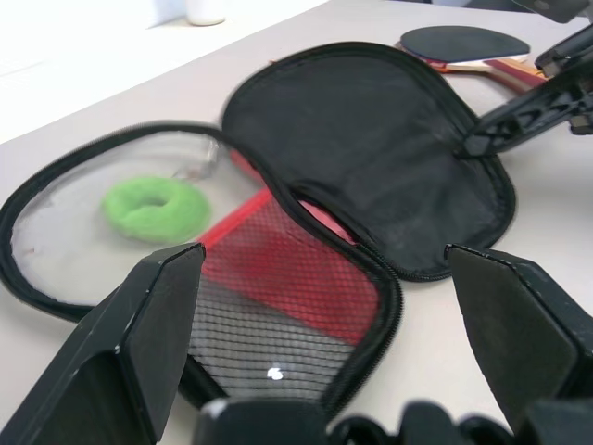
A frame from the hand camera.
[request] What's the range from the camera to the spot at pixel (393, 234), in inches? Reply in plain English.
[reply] The depth of the spot at pixel (393, 234) is 9.3 in.
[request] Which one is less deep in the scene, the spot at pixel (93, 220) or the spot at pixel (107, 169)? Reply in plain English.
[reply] In the depth comparison of the spot at pixel (93, 220) and the spot at pixel (107, 169), the closer one is the spot at pixel (93, 220).
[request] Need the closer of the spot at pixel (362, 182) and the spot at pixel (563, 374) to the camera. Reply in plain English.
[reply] Checking the spot at pixel (362, 182) against the spot at pixel (563, 374), the one with less depth is the spot at pixel (563, 374).
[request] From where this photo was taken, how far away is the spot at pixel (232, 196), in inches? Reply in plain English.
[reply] Seen from the camera, the spot at pixel (232, 196) lies at a depth of 10.5 in.
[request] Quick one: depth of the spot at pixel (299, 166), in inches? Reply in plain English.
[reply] From where the picture was taken, the spot at pixel (299, 166) is about 11.1 in away.
